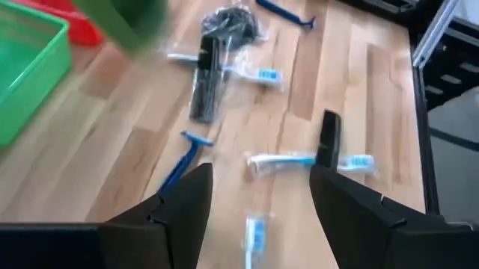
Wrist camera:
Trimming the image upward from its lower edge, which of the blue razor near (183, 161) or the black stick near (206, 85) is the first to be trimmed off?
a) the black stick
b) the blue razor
b

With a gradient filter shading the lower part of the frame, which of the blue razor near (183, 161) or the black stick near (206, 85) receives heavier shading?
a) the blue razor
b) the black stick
a

